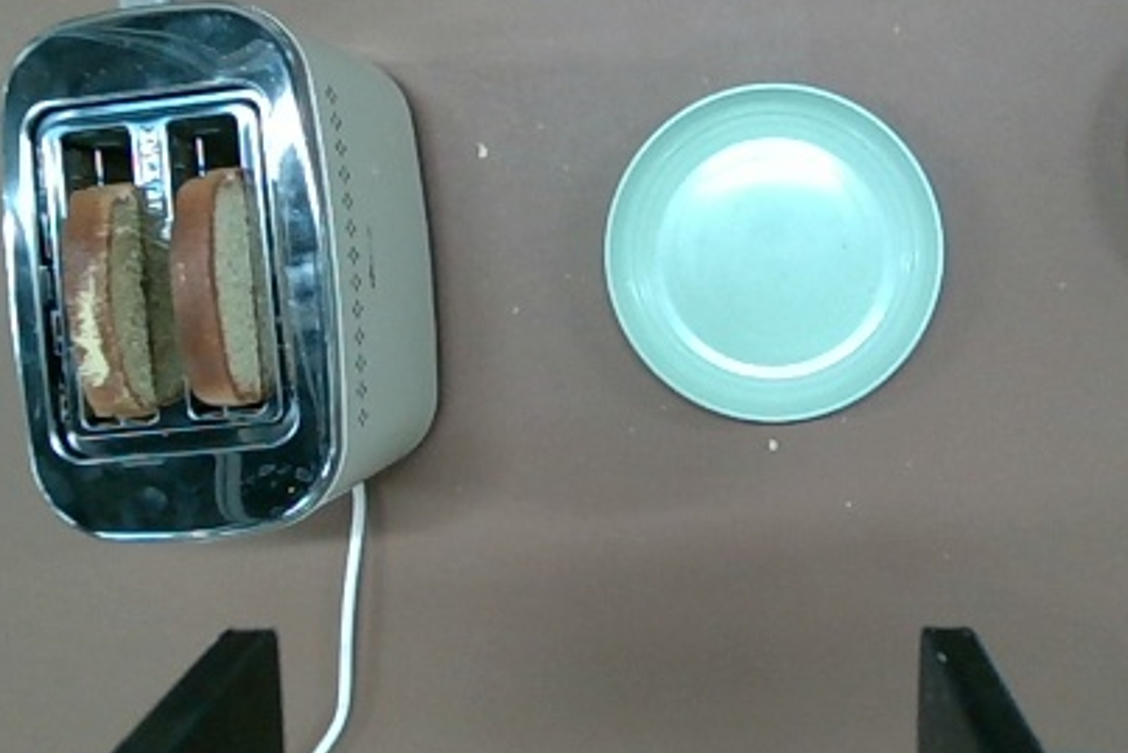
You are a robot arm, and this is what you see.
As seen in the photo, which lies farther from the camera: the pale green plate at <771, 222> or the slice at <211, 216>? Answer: The pale green plate.
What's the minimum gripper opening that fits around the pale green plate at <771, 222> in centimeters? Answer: 19.7 cm.
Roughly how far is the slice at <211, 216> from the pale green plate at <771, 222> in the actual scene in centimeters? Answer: 31.9 cm.
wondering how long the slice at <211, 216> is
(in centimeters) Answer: 10.1 cm.
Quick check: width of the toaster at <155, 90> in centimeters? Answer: 21.6 cm.
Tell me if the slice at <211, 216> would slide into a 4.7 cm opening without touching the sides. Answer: Yes.
